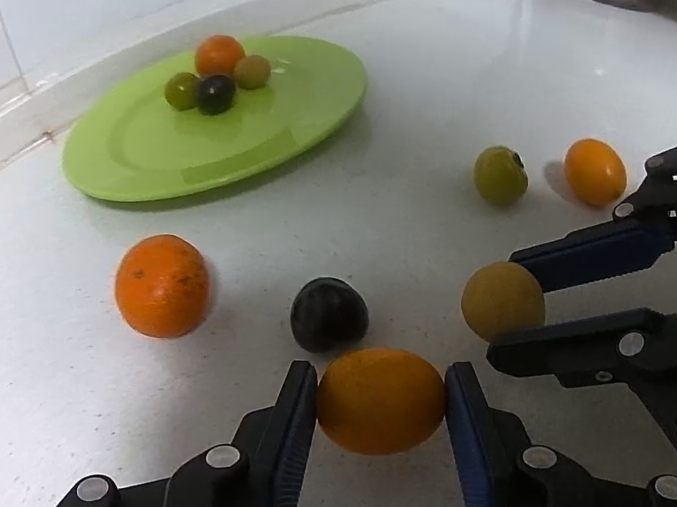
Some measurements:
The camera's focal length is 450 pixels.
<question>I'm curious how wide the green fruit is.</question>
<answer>~2.6 cm</answer>
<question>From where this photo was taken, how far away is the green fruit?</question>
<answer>~20.1 cm</answer>
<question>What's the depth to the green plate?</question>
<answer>~26.0 cm</answer>
